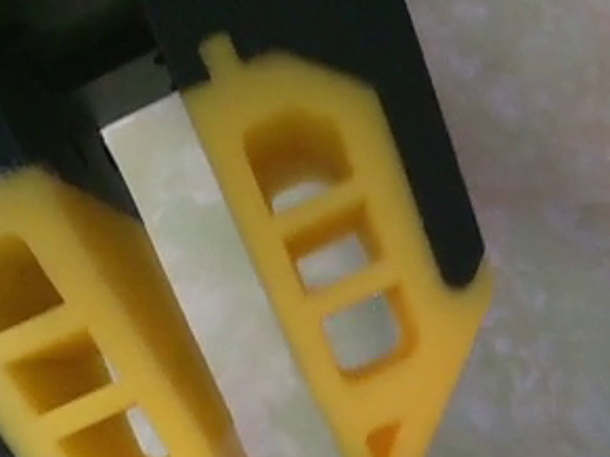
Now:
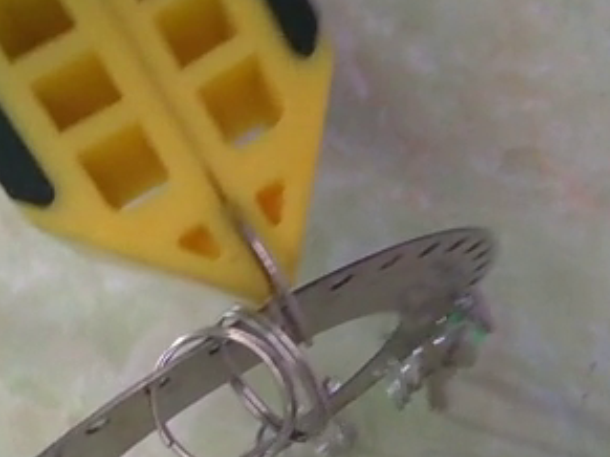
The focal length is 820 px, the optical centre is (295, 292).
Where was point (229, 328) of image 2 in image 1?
moved
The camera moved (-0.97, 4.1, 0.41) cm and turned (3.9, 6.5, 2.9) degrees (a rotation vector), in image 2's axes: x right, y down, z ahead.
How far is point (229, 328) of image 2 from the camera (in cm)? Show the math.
In image 1: it moved, so can't triangulate
Depth ≈ 13.3 cm
